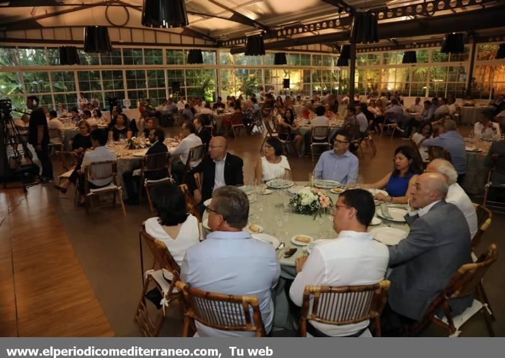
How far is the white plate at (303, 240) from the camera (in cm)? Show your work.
Edge pixels: (290, 239), (313, 241)
Real size ≈ 15.4 cm
Size in the image = √((313 − 290)² + (241 − 239)²) = 23 px
Focal length ≈ 380 px
Depth = focal length × real size ÷ size in the image = 380 × 15.4 ÷ 23 = 254.4 cm
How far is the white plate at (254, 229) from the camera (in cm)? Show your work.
Edge pixels: (243, 228), (262, 231)
Real size ≈ 14.5 cm
Size in the image = √((262 − 243)² + (231 − 228)²) = 19 px
Depth = focal length × real size ÷ size in the image = 380 × 14.5 ÷ 19 = 290.0 cm
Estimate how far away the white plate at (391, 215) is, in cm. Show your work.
Edge pixels: (375, 210), (404, 216)
Real size ≈ 23.8 cm
Size in the image = √((404 − 375)² + (216 − 210)²) = 30 px
Depth = focal length × real size ÷ size in the image = 380 × 23.8 ÷ 30 = 301.5 cm
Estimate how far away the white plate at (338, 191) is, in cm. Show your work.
Edge pixels: (329, 190), (344, 190)
Real size ≈ 14.1 cm
Size in the image = 344 − 329 = 15 px
Depth = focal length × real size ÷ size in the image = 380 × 14.1 ÷ 15 = 357.2 cm
